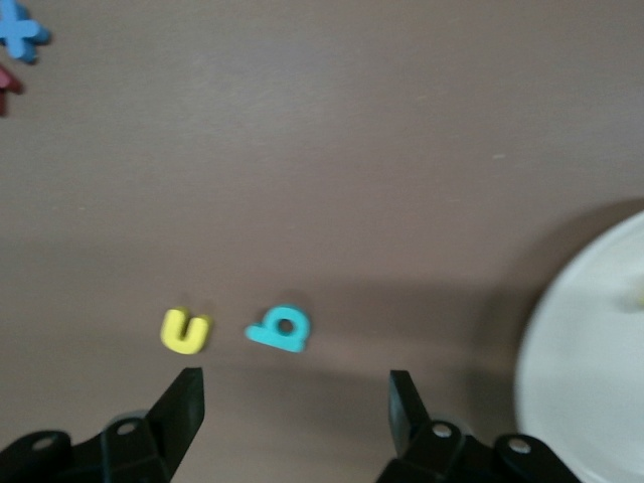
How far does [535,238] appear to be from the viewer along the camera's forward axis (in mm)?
212

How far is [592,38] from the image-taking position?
0.20 m

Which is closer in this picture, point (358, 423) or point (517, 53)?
point (517, 53)

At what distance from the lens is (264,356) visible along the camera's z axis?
0.23 metres

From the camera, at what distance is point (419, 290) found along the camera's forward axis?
21.9 centimetres

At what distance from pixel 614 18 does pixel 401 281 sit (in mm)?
173

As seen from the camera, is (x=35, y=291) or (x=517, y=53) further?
(x=35, y=291)

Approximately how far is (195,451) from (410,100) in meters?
0.24

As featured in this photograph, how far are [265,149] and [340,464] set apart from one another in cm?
19.2

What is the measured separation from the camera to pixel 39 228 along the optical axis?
22.6 cm

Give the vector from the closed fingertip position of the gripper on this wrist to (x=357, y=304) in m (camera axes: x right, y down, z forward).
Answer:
(0.030, -0.025, 0.059)

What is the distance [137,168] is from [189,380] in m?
0.13

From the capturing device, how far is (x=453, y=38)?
0.666 ft

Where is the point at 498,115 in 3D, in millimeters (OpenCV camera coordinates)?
(93, -68, 206)

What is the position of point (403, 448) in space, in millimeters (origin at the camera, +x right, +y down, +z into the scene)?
(25, 65, 123)

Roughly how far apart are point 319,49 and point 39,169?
173 mm

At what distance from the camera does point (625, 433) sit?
22.0 centimetres

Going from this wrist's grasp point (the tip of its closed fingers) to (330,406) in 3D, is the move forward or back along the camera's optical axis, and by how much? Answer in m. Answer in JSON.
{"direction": "forward", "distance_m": 0.067}

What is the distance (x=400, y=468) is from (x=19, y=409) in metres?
0.26

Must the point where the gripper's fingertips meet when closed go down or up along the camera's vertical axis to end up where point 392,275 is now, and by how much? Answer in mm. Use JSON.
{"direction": "up", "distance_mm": 42}

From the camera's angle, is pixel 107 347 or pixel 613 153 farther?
pixel 107 347

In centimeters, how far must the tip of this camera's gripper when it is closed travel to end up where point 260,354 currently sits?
7.1

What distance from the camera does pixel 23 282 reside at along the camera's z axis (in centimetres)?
23.1

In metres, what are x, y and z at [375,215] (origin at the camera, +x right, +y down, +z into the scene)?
(0.028, -0.015, 0.216)

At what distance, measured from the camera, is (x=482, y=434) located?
227mm
